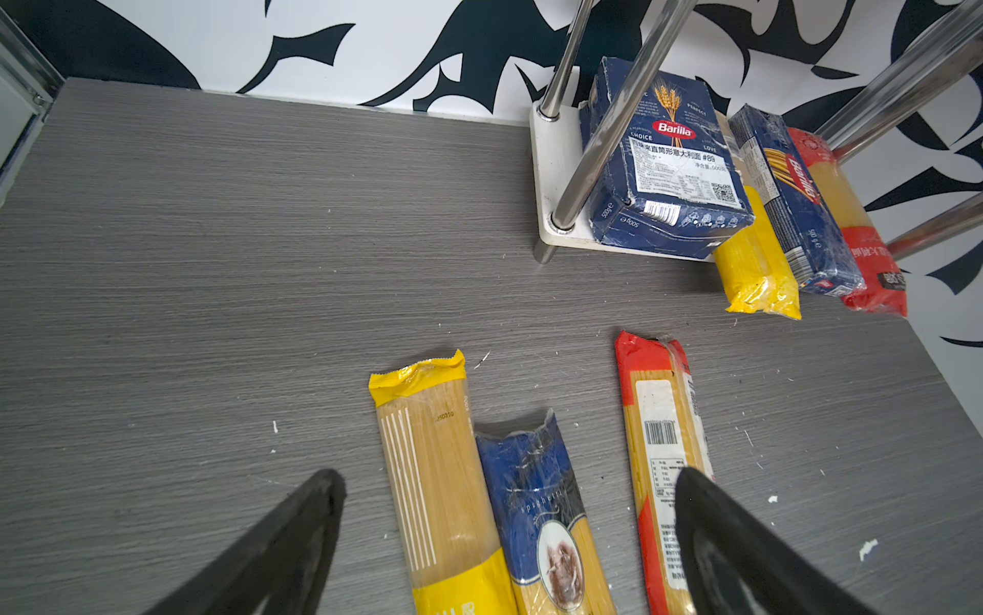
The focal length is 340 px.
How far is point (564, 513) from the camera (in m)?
0.292
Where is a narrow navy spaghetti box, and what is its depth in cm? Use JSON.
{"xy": [810, 238], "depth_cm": 39.4}
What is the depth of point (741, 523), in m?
0.066
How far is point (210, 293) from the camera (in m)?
0.323
